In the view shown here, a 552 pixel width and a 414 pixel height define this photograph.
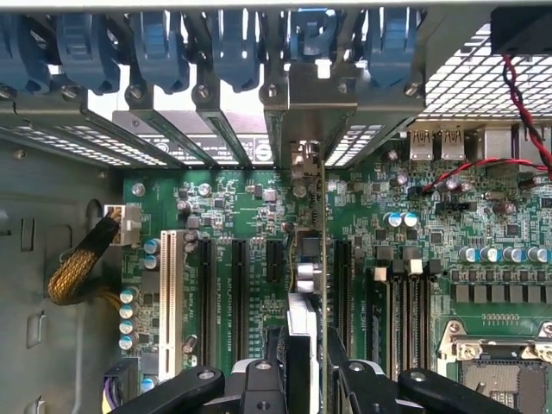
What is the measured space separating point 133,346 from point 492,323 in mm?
217

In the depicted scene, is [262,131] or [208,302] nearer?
[262,131]

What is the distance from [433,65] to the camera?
103 mm

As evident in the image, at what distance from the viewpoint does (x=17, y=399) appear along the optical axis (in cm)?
14.0

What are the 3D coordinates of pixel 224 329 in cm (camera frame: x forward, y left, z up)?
(20.8, 3.1, -7.3)

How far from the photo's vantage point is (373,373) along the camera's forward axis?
0.105 m

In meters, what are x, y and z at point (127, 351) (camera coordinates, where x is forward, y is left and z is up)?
(0.207, 0.091, -0.086)

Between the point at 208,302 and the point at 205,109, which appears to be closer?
the point at 205,109

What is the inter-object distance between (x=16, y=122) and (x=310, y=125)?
0.320 ft

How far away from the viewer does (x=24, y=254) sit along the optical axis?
14.4 cm

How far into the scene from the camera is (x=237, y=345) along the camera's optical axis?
20.6cm

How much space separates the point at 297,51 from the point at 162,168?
0.464 ft

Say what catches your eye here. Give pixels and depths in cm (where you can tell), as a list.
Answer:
- gpu (307, 275)
- braided cable (81, 268)
- green motherboard (233, 203): 21.1 cm

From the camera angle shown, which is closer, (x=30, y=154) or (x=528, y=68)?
(x=528, y=68)

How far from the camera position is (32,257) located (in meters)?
0.148

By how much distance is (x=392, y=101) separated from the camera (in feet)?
0.325

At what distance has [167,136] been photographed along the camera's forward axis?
0.447 ft

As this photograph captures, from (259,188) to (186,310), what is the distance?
8.7 cm
